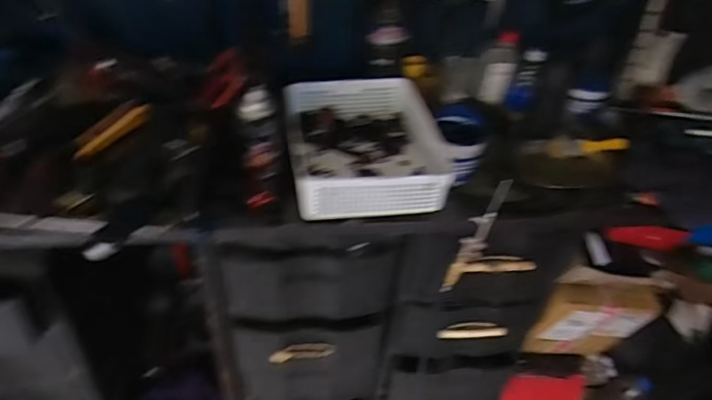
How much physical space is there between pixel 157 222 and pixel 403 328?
610mm

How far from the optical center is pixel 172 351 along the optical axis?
1.521m

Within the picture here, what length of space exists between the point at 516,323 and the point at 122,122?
0.892m

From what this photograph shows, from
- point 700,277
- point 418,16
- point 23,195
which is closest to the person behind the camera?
point 23,195

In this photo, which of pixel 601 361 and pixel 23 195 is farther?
pixel 601 361

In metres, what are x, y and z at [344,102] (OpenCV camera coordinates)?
(-0.023, -0.193, 1.014)

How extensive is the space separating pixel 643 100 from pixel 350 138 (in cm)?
65.8

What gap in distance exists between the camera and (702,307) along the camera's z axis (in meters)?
1.336

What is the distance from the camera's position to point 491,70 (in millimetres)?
1111

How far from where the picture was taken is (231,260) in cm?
91.2

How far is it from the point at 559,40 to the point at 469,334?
651 millimetres

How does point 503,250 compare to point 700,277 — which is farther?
point 700,277

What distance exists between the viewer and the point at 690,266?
52.50 inches

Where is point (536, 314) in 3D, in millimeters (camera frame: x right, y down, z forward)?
(412, 261, 1167)

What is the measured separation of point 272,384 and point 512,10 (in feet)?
3.343

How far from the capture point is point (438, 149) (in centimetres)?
89.3

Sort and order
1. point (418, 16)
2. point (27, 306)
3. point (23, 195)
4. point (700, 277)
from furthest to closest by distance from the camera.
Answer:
point (700, 277) > point (418, 16) > point (27, 306) > point (23, 195)

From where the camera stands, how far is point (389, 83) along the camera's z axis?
3.335 feet

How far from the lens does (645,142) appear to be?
1115 mm

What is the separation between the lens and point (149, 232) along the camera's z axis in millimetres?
708

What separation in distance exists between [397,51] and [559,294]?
68.5 cm

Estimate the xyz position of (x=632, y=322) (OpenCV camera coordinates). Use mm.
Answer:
(712, 315, 1314)

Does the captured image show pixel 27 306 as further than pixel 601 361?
No
